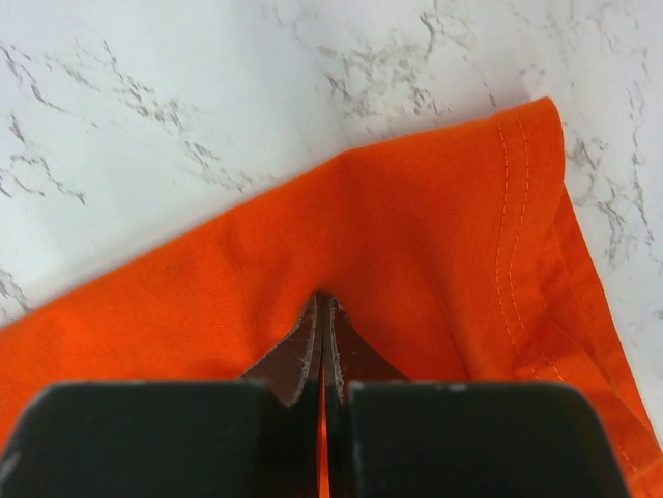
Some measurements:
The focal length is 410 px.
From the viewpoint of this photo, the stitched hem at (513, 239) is 13.6 centimeters away.
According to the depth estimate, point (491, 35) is 13.2 centimeters from the camera.
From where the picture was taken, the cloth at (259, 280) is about 14.8 centimeters away.
